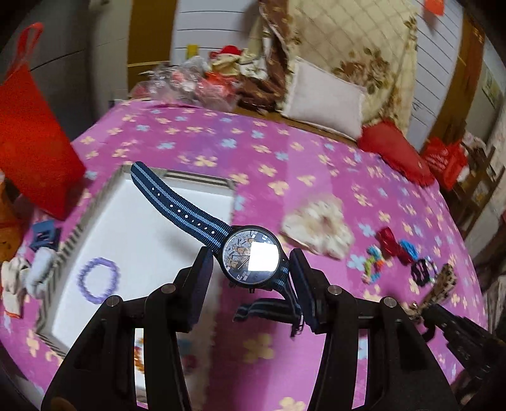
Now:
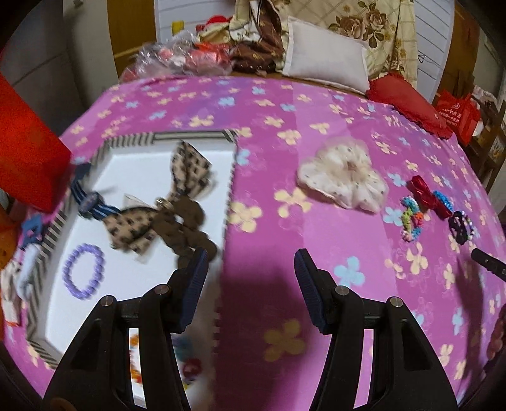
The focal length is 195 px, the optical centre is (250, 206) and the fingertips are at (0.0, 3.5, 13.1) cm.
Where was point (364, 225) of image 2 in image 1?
[329, 269]
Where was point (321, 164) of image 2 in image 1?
[301, 217]
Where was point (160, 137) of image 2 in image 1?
[171, 174]
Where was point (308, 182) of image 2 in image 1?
[288, 232]
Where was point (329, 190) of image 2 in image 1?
[304, 240]
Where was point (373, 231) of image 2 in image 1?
[336, 274]
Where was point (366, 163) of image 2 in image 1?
[338, 218]
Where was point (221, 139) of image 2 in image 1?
[223, 186]
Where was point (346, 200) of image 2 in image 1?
[317, 249]
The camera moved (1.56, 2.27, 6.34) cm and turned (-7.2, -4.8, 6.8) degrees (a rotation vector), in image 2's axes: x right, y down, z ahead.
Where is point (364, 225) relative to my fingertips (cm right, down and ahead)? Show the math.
Same point in image 1: (329, 269)
Lens distortion: too large to triangulate
Depth ≈ 20.9 cm
Right of the camera ≈ 13.9 cm
Down from the camera ≈ 2.3 cm
Offset = (right, down, depth) − fingertips = (13.9, 2.3, 20.9) − (0.0, 3.5, 13.1) = (13.9, -1.2, 7.8) cm
If I closed now, would that point be between the fingertips? no
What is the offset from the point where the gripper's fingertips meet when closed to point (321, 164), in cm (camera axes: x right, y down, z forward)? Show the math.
Same point in image 1: (301, 217)
Lens distortion: too large to triangulate
Depth ≈ 22.6 cm
Right of the camera ≈ 8.8 cm
Down from the camera ≈ -5.2 cm
Offset = (right, down, depth) − fingertips = (8.8, -5.2, 22.6) − (0.0, 3.5, 13.1) = (8.8, -8.7, 9.5) cm
If I closed now, would that point be between the fingertips? no
